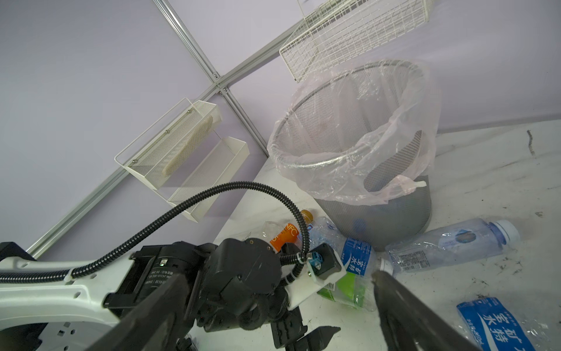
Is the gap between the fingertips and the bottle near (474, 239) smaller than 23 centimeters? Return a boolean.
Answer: false
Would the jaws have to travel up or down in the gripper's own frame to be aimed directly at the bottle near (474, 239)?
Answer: down
